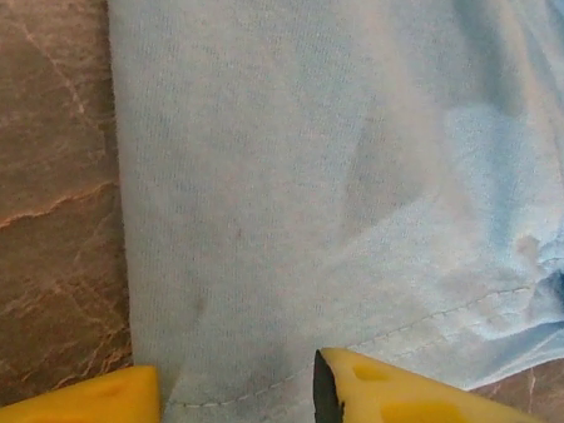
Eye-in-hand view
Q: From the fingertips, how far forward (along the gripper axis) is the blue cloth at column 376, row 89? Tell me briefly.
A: 3.5 centimeters along the approach axis.
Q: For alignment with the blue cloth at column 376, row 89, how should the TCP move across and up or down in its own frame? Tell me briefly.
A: You'd move 3.0 centimeters to the right and 4.6 centimeters up.
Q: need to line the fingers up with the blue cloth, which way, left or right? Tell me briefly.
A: Confirmed: right.
